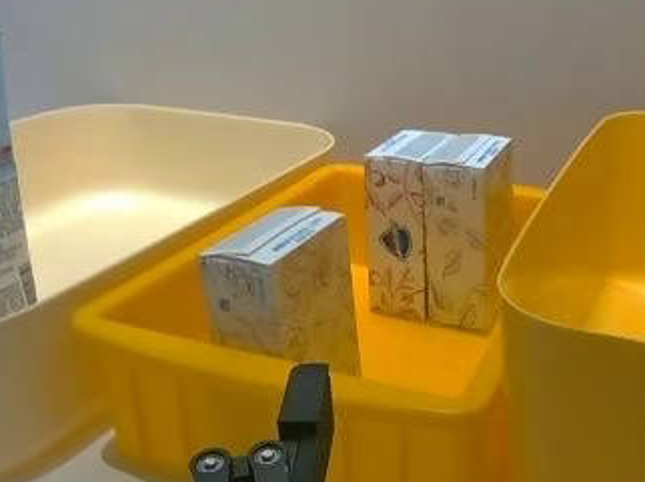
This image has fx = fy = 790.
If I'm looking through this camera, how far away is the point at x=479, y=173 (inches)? approximately 16.0 in
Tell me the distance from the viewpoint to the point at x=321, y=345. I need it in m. approximately 0.343 m
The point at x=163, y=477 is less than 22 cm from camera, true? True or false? false
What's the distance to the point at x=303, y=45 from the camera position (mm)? approximately 575 mm
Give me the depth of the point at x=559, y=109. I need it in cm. approximately 49.6 cm
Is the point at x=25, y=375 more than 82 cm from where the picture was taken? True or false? false
